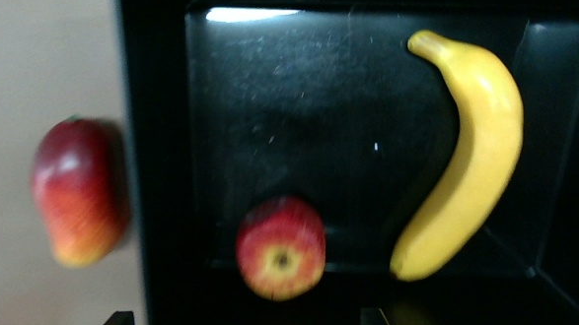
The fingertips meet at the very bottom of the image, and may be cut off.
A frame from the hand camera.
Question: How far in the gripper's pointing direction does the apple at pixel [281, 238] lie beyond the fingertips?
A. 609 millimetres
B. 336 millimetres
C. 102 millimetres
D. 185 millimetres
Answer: C

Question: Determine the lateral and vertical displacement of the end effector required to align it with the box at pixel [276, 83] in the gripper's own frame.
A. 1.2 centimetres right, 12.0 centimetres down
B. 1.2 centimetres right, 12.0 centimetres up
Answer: B

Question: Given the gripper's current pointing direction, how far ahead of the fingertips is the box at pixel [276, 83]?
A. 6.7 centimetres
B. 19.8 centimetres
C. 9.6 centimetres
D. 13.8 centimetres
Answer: D

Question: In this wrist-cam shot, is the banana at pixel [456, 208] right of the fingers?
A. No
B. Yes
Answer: B

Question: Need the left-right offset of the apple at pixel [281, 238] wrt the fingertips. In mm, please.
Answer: 15 millimetres right

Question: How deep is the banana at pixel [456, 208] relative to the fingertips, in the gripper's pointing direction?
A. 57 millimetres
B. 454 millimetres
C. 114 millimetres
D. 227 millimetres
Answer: C

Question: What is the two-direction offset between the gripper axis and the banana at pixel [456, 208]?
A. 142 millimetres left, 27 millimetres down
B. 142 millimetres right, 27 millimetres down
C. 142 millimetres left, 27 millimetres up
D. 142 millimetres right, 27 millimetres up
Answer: D

